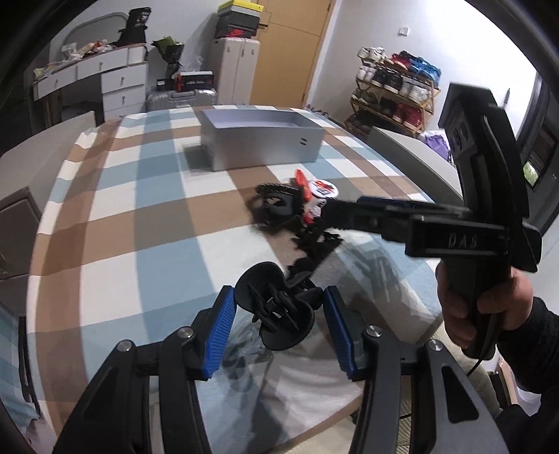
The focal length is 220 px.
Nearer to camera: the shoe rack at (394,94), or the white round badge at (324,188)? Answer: The white round badge.
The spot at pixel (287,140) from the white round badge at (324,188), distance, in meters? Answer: 0.091 m.
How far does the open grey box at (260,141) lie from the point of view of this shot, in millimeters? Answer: 273 mm.
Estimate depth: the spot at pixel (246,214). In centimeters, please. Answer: 23.0 cm.
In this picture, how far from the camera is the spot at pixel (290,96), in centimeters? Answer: 206.6 cm.
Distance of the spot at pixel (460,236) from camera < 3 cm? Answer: Nope.
